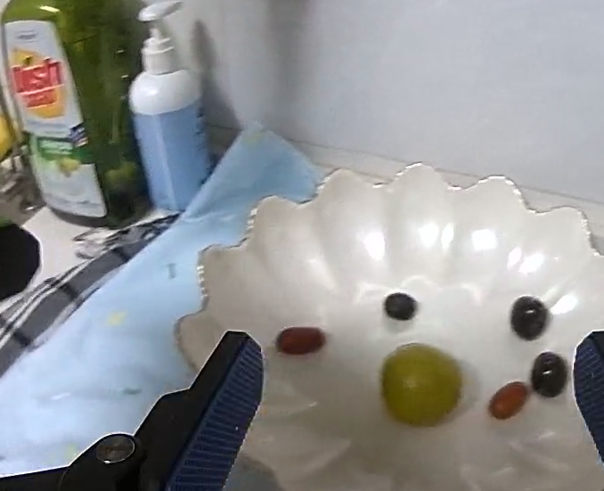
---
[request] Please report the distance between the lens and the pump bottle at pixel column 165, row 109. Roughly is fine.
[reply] 42 centimetres
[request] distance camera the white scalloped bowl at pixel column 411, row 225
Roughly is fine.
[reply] 41 centimetres
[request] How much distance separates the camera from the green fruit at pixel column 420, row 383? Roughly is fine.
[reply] 29 centimetres
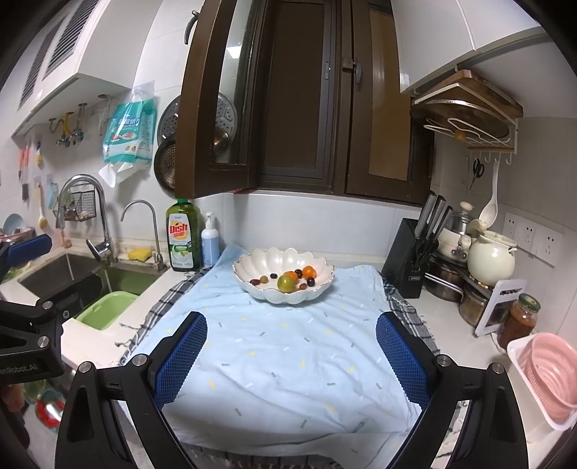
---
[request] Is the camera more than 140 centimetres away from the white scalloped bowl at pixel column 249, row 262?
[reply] no
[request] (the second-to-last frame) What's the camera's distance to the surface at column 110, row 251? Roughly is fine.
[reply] 44 centimetres
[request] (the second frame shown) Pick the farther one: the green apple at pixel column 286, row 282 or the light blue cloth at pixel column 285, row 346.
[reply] the green apple
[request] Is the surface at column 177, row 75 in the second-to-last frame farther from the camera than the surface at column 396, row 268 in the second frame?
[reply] no
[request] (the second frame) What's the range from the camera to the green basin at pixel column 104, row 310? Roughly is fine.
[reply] 61 centimetres
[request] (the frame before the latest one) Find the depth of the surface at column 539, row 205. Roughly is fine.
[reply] 40 centimetres
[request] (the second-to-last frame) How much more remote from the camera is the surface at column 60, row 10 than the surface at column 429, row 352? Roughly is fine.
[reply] 7 centimetres
